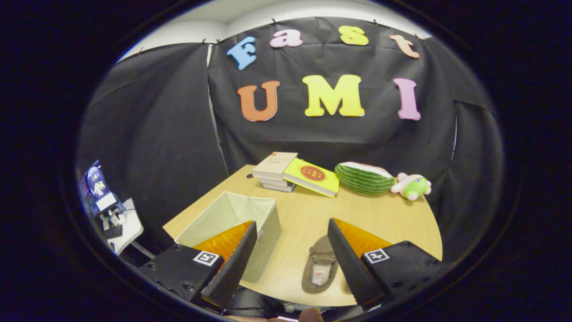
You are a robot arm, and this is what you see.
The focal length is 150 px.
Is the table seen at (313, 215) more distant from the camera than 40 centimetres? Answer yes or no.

yes

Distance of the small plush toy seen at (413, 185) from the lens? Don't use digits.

forty-seven centimetres

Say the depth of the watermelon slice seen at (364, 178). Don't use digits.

fifty-nine centimetres

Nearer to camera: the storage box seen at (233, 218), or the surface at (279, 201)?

the storage box seen at (233, 218)

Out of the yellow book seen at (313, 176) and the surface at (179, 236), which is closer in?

the surface at (179, 236)

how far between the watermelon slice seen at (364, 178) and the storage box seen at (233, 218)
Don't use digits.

fifty-seven centimetres

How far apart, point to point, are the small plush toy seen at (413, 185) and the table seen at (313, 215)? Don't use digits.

forty-eight centimetres

